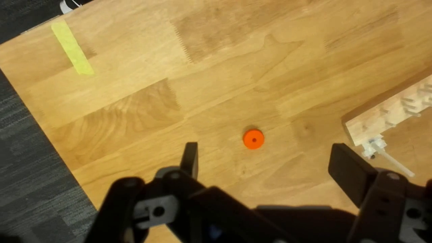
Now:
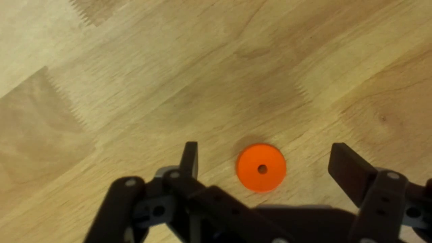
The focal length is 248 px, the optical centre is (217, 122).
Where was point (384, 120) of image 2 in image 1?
[307, 128]
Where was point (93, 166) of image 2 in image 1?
[181, 126]
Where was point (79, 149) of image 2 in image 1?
[176, 117]
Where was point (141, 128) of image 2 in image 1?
[205, 113]
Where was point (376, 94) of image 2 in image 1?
[306, 117]
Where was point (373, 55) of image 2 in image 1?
[309, 101]
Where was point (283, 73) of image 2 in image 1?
[271, 101]
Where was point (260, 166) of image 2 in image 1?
[253, 138]
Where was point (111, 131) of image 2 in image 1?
[192, 112]
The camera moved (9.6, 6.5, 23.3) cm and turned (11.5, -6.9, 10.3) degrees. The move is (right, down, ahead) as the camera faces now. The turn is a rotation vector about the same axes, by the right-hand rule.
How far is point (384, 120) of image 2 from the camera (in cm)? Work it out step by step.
Match in image 1: (307, 128)
Lens distortion: small
With the camera's turn undone = (307, 128) rotated by (-11.5, 6.9, -10.3) degrees = (349, 160)
Disparity in y = 160 - 120 = 40 px
Pixels from centre = 160 - 122 = 38 px
Depth = (focal length * move down - pixels from centre * move ahead) / disparity = (248 * 6.5 - 38 * 23.3) / 40 = (1612 - 885.4) / 40 = 726.6 / 40 = 18.2 cm
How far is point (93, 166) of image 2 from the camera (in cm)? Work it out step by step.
Match in image 1: (181, 126)
Lens distortion: small
With the camera's turn undone = (181, 126) rotated by (-11.5, 6.9, -10.3) degrees = (216, 180)
Disparity in x = 216 - 93 = 123 px
Pixels from centre = 216 - 217 = -1 px
Depth = (focal length * move right - pixels from centre * move ahead) / disparity = (248 * 9.6 - (-1) * 23.3) / 123 = (2380.8 - (-23.3)) / 123 = 2404.1 / 123 = 19.5 cm
